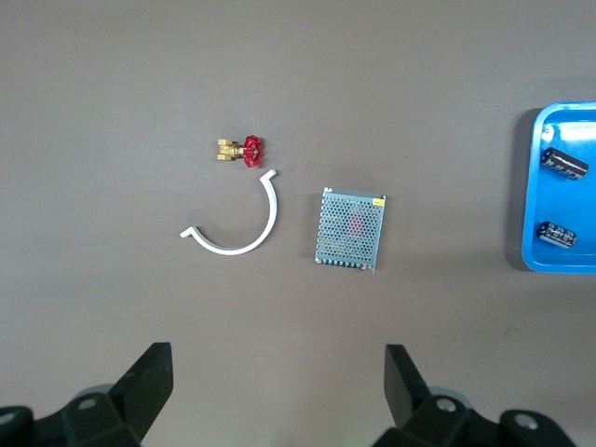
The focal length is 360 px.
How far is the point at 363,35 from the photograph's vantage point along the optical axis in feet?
1.89

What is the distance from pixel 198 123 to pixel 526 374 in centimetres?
72.3

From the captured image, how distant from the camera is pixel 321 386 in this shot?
2.192 ft

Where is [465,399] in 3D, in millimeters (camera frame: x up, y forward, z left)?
(-311, 648, -297)

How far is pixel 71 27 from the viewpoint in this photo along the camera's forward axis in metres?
0.61

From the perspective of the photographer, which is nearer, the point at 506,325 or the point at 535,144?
the point at 535,144

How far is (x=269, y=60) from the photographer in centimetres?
59.2

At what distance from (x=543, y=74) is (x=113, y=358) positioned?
0.91 m

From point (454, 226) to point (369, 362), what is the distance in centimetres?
28.6

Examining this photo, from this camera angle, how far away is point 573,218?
585 millimetres

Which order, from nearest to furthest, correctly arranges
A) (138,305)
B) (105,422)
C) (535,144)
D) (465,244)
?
1. (105,422)
2. (535,144)
3. (465,244)
4. (138,305)

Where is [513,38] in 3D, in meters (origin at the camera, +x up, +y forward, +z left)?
(0.294, 0.557, -0.331)

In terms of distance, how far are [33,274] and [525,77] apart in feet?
3.06

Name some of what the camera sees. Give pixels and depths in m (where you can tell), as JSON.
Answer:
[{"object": "capacitors", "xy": [564, 160], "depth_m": 0.552}, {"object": "mesh-covered power supply", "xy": [350, 228]}]

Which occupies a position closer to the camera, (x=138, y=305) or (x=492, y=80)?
(x=492, y=80)

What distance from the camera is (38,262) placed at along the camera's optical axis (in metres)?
0.68

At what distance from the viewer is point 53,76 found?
0.62 m

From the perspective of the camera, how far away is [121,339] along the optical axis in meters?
0.69
